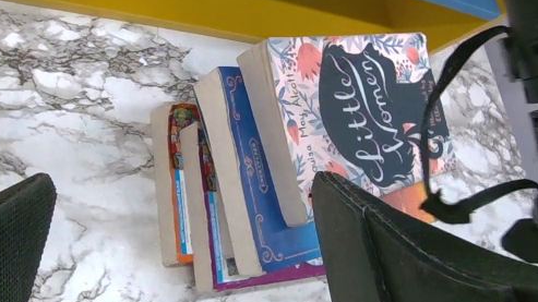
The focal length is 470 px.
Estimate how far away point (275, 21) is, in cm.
52.6
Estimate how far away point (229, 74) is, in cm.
34.0
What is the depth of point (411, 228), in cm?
9.6
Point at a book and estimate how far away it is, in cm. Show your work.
Location: (172, 117)
Opposite edges: (174, 103), (174, 264)
Span in pixels = 264 - 103 = 161 px
Physical span ≈ 12.9 cm
Distance from the camera = focal length * physical span / span in pixels = 470 * 12.9 / 161 = 37.7 cm
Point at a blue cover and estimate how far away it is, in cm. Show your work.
Location: (286, 243)
Opposite edges: (239, 69), (293, 264)
Span in pixels = sqrt((293 - 239)^2 + (264 - 69)^2) = 202 px
Physical span ≈ 14.3 cm
Distance from the camera = focal length * physical span / span in pixels = 470 * 14.3 / 202 = 33.3 cm
